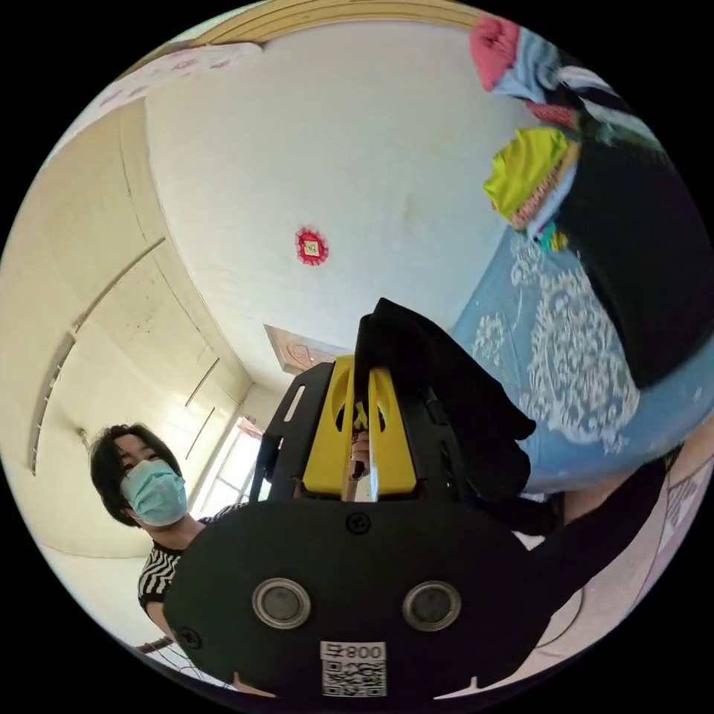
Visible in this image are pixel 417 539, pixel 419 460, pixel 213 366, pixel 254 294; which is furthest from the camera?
pixel 213 366

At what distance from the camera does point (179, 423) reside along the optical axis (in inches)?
90.09

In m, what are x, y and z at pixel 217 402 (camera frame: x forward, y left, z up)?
(3.023, 2.416, -0.663)

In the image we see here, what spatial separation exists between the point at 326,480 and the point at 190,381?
10.943 feet

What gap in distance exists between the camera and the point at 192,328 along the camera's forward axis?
7.149 ft

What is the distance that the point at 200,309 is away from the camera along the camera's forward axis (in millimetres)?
2210

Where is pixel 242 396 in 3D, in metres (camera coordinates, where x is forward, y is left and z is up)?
(3.665, 2.280, -0.645)

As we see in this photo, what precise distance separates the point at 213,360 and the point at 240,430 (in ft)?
4.949

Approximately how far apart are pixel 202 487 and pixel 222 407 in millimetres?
1658

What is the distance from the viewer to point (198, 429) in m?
2.687

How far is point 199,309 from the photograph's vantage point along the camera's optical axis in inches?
86.62

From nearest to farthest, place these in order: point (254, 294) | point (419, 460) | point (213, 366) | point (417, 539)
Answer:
point (417, 539)
point (419, 460)
point (254, 294)
point (213, 366)

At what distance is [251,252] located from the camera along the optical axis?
152.4 cm

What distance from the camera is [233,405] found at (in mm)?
3469

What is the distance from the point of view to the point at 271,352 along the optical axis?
2.757 meters

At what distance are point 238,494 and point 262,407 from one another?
1766 mm

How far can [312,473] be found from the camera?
2.45 inches

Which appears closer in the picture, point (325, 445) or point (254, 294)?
point (325, 445)

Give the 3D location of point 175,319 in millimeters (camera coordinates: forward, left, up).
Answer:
(1886, 2220, 530)

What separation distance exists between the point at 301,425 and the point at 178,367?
3.110 metres

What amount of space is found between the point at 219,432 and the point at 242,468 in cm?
80.4

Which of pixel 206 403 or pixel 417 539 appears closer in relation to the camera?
pixel 417 539

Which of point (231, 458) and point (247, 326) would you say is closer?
point (247, 326)
